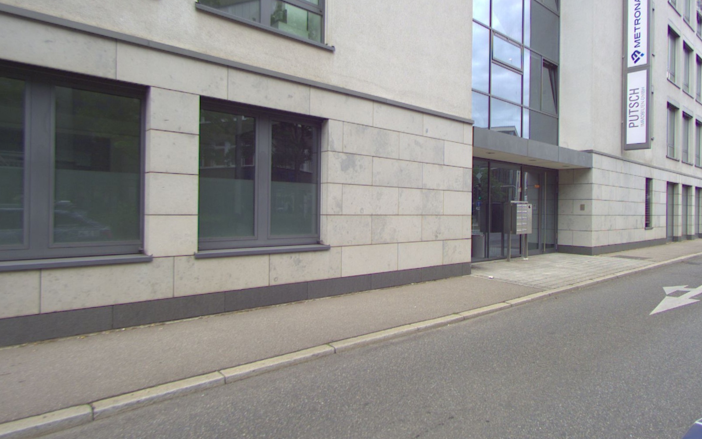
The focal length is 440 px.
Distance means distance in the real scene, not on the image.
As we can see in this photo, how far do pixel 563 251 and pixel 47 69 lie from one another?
14645 mm

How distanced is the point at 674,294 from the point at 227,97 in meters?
8.24

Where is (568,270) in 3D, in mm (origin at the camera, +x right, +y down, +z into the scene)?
(5182, 1153, 10362)

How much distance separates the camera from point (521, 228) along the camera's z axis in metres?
12.0

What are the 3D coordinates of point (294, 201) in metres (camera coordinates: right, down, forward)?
(-0.89, -0.28, 6.92)

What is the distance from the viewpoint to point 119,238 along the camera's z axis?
5298mm

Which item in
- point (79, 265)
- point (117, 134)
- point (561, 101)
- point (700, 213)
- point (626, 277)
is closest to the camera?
point (79, 265)

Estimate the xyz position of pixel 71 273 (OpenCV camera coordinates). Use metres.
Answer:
(-3.03, 0.56, 4.82)

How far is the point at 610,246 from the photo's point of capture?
14848 mm

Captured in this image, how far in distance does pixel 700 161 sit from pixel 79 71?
28690 mm

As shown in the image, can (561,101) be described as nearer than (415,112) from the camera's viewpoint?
No

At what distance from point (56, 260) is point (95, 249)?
0.46 m

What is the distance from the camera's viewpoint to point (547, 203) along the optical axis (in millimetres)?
13974

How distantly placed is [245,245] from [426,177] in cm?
394

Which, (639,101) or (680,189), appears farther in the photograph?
(680,189)

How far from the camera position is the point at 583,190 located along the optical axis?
1425cm

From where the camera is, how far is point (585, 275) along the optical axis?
9.52m

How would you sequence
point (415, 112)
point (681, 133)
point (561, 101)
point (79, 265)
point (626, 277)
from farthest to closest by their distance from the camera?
point (681, 133), point (561, 101), point (626, 277), point (415, 112), point (79, 265)

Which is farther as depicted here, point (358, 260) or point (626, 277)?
point (626, 277)

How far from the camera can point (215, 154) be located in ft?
31.2

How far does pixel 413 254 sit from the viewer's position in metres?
8.38

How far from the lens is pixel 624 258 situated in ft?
41.7

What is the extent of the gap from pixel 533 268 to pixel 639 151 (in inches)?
396
